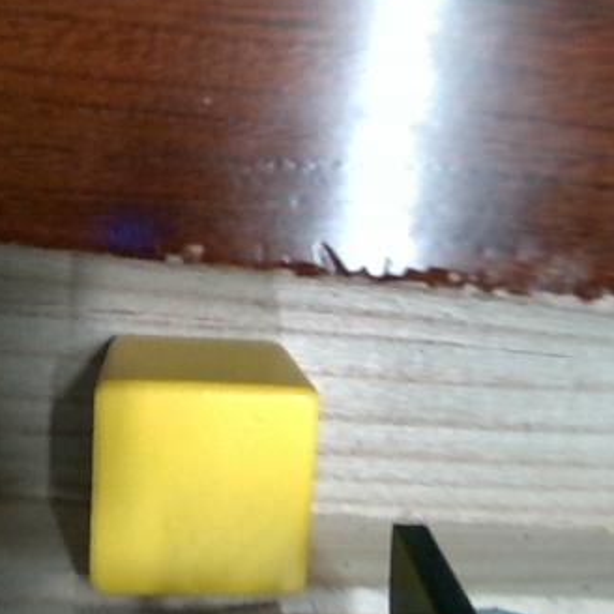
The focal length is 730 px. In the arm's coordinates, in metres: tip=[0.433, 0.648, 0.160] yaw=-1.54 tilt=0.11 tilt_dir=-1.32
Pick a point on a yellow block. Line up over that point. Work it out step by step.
Yellow block: pixel (204, 423)
Going straight down, the gripper lands at: (185, 538)
Error right in the picture ≈ 0.005 m
Error up in the picture ≈ 0.027 m
Picture right, in the arm's axes = (cos(yaw), sin(yaw)) = (cos(-1.54), sin(-1.54)) = (0.031, -1.000)
Picture up, in the arm's axes = (-sin(yaw), cos(yaw)) = (1.000, 0.031)
Move = error right × picture right + error up × picture up = 0.005 × (0.031, -1.000) + 0.027 × (1.000, 0.031) = (0.027, -0.004) m
Goal = tip + move = (0.433, 0.648) + (0.027, -0.004) = (0.460, 0.644) m
Length of the move = √(0.027² + (-0.004)²) = 0.027 m
Already lined up (within 0.02 m)? 0.027 ≥ 0.02, so no
